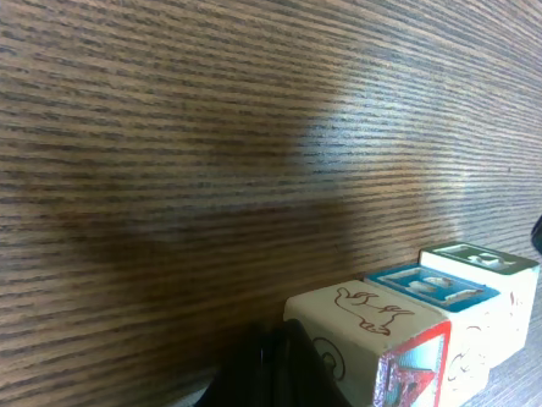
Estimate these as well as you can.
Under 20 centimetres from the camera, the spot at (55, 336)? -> yes
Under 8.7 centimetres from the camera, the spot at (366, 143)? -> no
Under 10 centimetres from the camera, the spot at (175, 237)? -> yes
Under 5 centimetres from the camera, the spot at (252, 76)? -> no
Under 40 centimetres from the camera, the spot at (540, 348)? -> yes
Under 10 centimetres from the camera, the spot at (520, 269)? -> no
